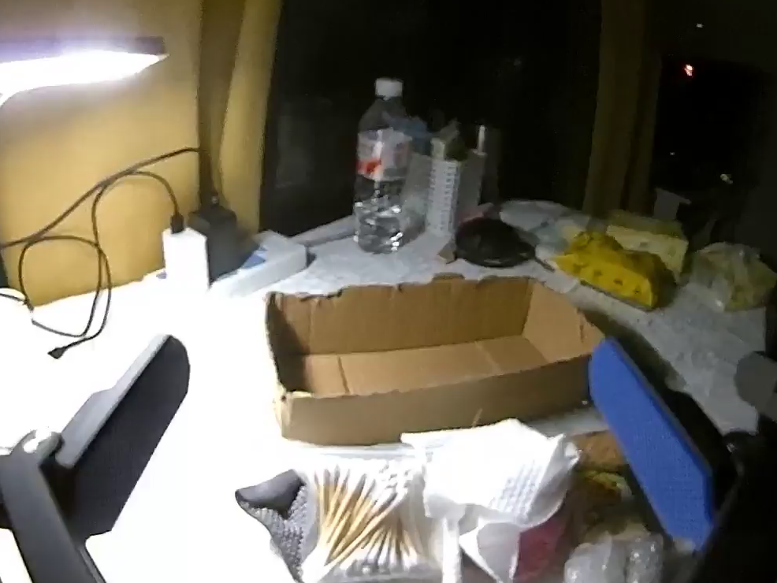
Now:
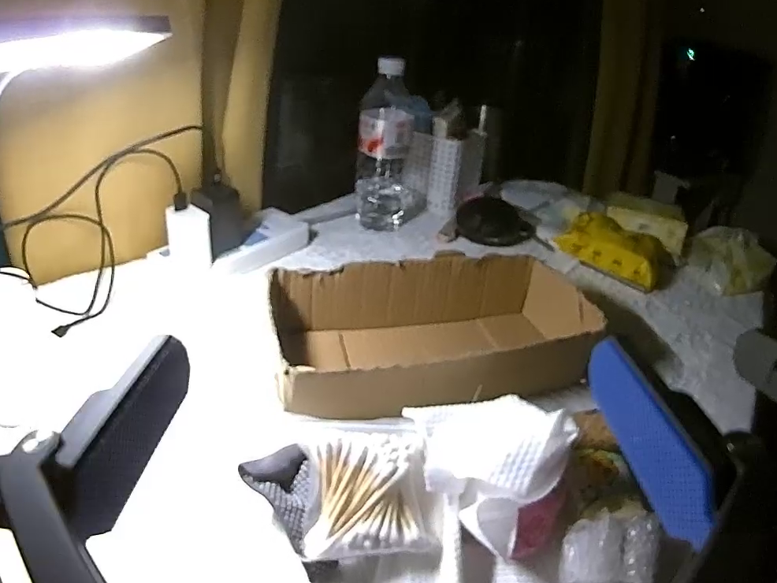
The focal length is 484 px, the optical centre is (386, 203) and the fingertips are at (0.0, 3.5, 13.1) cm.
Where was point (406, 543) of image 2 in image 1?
[405, 569]
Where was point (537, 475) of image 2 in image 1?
[538, 500]
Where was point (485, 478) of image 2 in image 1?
[485, 504]
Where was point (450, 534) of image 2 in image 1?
[450, 559]
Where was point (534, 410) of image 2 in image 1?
[535, 434]
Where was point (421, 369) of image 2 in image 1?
[419, 394]
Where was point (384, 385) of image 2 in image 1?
[383, 410]
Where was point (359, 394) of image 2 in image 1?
[357, 419]
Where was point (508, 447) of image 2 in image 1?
[509, 472]
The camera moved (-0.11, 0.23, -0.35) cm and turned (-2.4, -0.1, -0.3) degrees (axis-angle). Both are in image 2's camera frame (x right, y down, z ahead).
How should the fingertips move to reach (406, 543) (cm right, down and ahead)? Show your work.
Same point in image 1: (405, 569)
Lens distortion: too large to triangulate
Depth ≈ 20.9 cm
Right of the camera ≈ 1.1 cm
Down from the camera ≈ 17.9 cm
From the fingertips = (right, down, depth) − fingertips = (1.1, 17.9, 20.9) − (0.0, 3.5, 13.1) = (1.1, 14.4, 7.8) cm
If I closed now, would that point be between the fingertips? no
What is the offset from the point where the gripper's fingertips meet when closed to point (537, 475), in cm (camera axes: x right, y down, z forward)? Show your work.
Same point in image 1: (538, 500)
Lens distortion: too large to triangulate
Depth ≈ 22.2 cm
Right of the camera ≈ 8.1 cm
Down from the camera ≈ 14.7 cm
From the fingertips = (right, down, depth) − fingertips = (8.1, 14.7, 22.2) − (0.0, 3.5, 13.1) = (8.1, 11.2, 9.1) cm
If I closed now, would that point be between the fingertips? no
